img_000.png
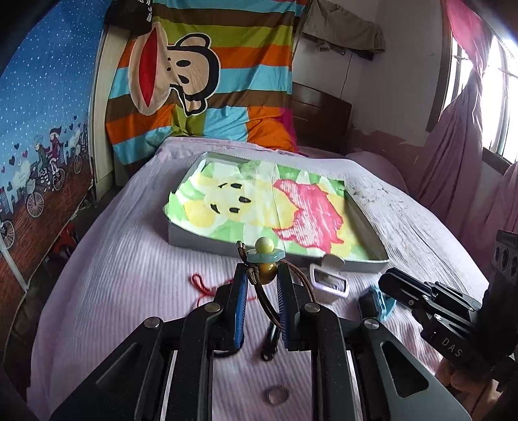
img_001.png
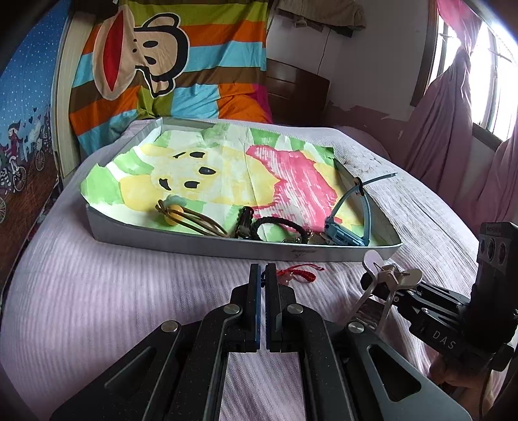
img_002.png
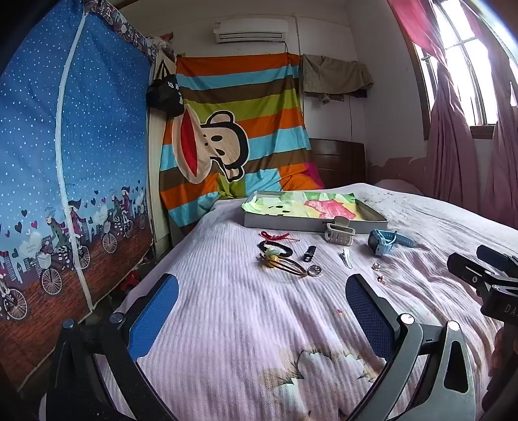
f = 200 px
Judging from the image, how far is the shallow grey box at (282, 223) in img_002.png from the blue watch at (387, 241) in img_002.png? 222mm.
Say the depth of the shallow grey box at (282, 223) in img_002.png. 416mm.
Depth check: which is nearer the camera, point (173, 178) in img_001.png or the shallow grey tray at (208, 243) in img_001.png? The shallow grey tray at (208, 243) in img_001.png.
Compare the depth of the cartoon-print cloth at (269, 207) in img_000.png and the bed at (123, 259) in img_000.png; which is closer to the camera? The bed.
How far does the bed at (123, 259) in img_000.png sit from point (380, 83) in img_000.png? 1982mm.
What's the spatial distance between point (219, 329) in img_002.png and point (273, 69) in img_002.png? 2147mm.
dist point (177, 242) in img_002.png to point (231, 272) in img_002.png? 1437mm.
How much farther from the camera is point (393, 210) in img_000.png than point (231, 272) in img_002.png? 202mm.
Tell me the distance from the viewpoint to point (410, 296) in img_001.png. 105mm.
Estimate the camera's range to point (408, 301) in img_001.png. 105mm.
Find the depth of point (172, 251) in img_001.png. 143mm.
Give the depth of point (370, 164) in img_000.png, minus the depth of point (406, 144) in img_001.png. 217mm.
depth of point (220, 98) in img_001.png 1002mm.
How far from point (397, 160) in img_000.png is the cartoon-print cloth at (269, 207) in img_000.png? 1274mm.
